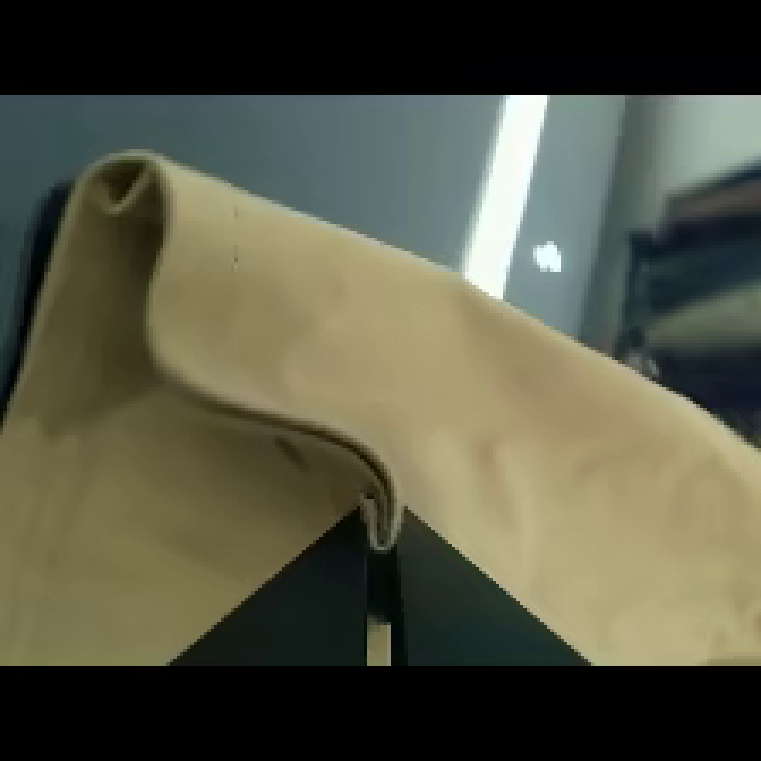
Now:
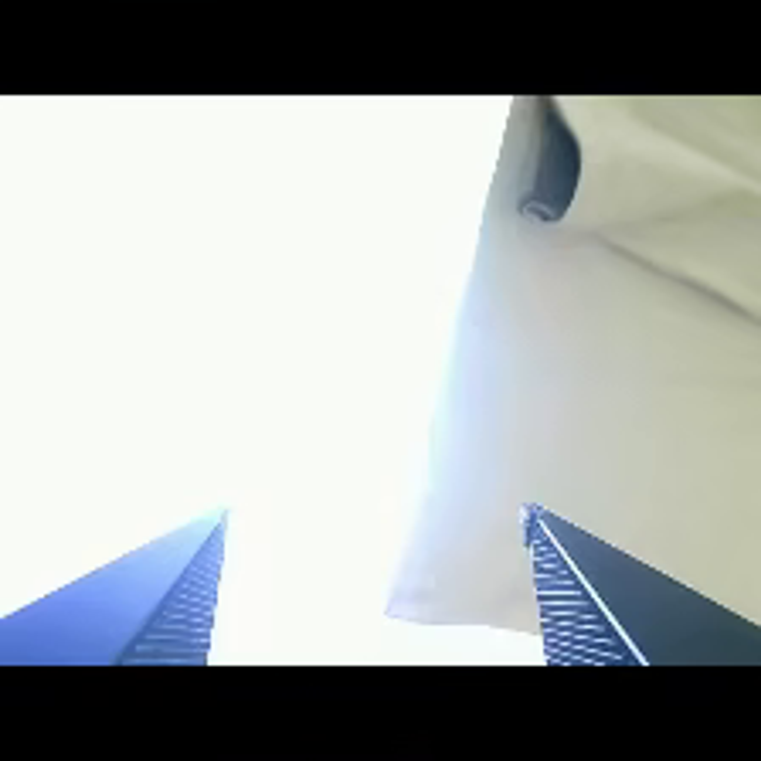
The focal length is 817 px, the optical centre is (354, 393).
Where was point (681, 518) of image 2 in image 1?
out of view
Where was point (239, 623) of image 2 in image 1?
out of view
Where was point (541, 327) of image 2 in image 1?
out of view
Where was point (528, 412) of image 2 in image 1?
out of view
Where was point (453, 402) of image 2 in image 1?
out of view
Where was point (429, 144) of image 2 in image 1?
out of view
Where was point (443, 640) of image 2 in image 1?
out of view
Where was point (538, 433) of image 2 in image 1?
out of view
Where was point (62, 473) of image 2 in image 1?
out of view
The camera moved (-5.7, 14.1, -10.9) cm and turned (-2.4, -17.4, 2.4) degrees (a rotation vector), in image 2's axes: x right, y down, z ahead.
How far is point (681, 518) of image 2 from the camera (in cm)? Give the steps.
Same point in image 1: out of view, so can't triangulate
Depth ~ 40.3 cm
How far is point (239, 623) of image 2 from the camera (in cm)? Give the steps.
Same point in image 1: out of view, so can't triangulate
Depth ~ 31.3 cm
